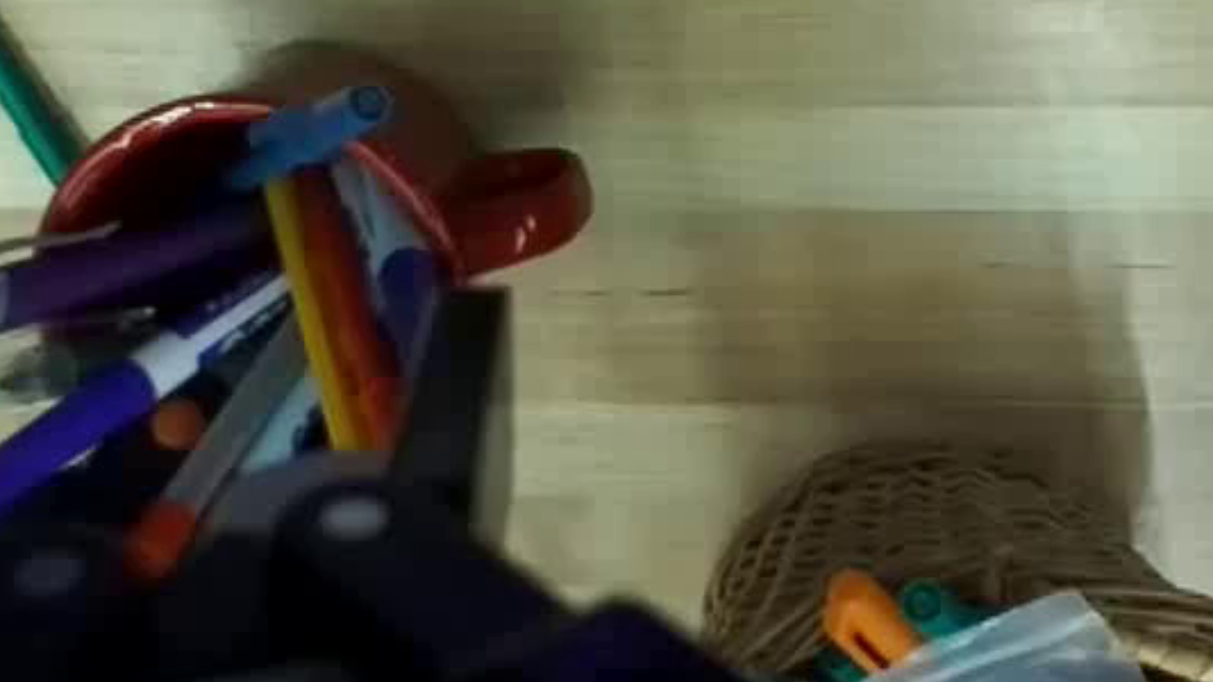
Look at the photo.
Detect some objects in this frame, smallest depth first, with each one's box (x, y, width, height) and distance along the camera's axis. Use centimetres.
- orange marker: [822, 568, 100, 103], 29.7 cm
- orange marker: [125, 318, 182, 264], 32.2 cm
- blue pen: [225, 84, 168, 107], 32.9 cm
- blue pen: [336, 161, 107, 207], 33.5 cm
- yellow pencil: [261, 175, 112, 277], 34.1 cm
- red mug: [41, 43, 552, 239], 34.8 cm

